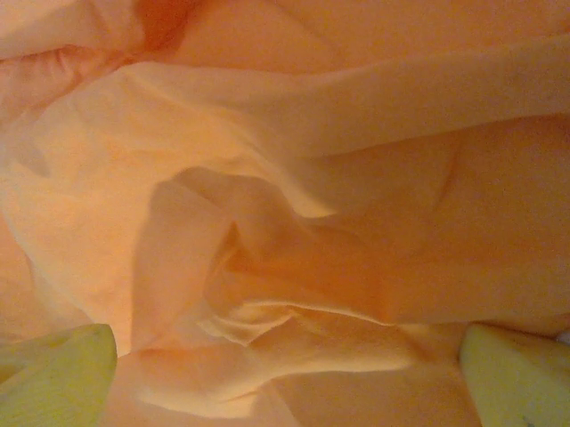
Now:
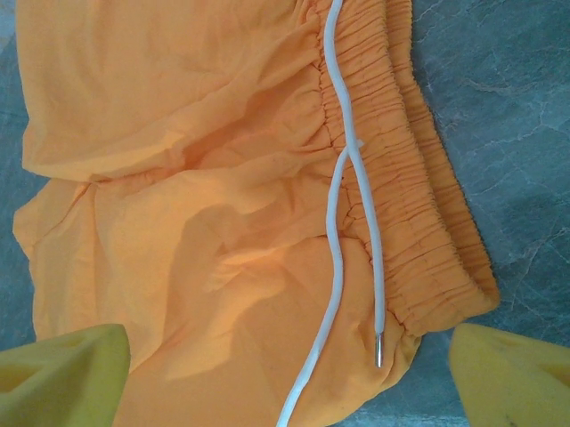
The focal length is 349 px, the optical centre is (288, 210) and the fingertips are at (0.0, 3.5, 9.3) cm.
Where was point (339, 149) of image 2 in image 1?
out of view
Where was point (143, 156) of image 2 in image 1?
[28, 13]
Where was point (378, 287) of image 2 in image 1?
out of view
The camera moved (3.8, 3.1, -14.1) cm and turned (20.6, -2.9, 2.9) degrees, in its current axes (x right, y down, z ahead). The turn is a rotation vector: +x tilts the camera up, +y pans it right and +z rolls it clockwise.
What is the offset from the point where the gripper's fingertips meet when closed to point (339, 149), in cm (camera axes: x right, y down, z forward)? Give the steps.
Same point in image 1: out of view, so can't triangulate
Depth by eye ≈ 18.3 cm
Right of the camera = (x - centre x) · depth / focal length = (339 - 288) · 18.3 / 349 = 2.7 cm
Down from the camera = (y - centre y) · depth / focal length = (149 - 210) · 18.3 / 349 = -3.2 cm
Offset = (right, down, depth) - fingertips = (2.7, -3.2, 18.3) - (0.0, 3.5, 9.3) = (2.7, -6.7, 9.0) cm
Between the fingers? no
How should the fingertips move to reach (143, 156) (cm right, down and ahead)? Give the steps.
Same point in image 1: (28, 13)
Lens distortion: small
With the camera's turn undone = (28, 13) rotated by (-20.6, 2.9, -2.9) degrees = (76, 170)
Shift in x = 76 - 143 = -67 px
Pixels from centre = 76 - 288 = -212 px
Depth = (focal length · move right - pixels from centre · move ahead) / shift = (349 · 3.8 - (-212) · (-14.1)) / (-67) = (1326.2 - 2989.2) / (-67) = -1663 / (-67) = 24.8 cm
Right of the camera = (x - centre x) · depth / focal length = (143 - 288) · 24.8 / 349 = -10.3 cm
Down from the camera = (y - centre y) · depth / focal length = (156 - 210) · 24.8 / 349 = -3.8 cm
Offset = (right, down, depth) - fingertips = (-10.3, -3.8, 24.8) - (0.0, 3.5, 9.3) = (-10.3, -7.3, 15.5) cm
Between the fingers? no
